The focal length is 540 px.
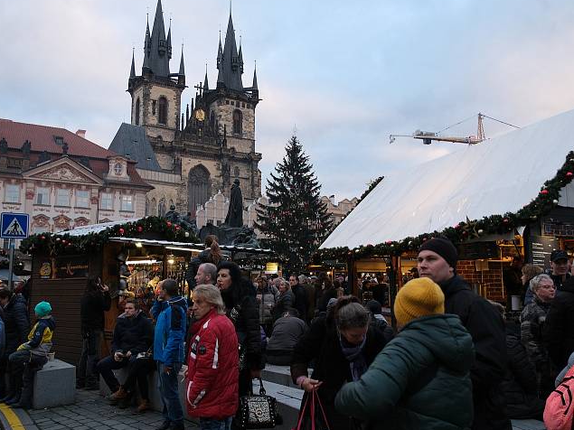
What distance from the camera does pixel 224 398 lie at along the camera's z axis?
4.41 meters

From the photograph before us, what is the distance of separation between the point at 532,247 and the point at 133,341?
701cm

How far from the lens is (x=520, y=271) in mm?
10820

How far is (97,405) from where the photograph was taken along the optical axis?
7.96 m

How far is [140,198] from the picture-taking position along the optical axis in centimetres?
5173

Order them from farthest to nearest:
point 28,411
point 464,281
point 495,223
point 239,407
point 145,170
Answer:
point 145,170
point 495,223
point 28,411
point 239,407
point 464,281

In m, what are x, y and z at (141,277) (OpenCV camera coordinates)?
(-3.51, 1.51, 13.10)

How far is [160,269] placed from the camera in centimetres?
1301

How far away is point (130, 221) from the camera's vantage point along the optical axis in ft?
38.2

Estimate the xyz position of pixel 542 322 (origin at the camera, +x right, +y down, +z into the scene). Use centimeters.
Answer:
(237, 100, 501)

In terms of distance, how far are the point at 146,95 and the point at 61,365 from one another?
247 feet

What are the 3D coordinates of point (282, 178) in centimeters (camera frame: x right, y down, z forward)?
(-31, -253, 3753)

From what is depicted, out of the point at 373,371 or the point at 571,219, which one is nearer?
the point at 373,371

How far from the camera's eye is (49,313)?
8.13 metres

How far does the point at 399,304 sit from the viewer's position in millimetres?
2522

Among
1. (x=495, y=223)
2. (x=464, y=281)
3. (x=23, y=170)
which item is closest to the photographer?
(x=464, y=281)

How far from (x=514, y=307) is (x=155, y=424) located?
602 cm

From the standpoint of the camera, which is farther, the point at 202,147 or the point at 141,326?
the point at 202,147

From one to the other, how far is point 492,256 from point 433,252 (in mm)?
7825

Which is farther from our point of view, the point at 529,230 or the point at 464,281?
the point at 529,230

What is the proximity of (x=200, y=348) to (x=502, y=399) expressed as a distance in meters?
2.36

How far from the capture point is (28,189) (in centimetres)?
4637

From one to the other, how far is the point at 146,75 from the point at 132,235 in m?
73.7
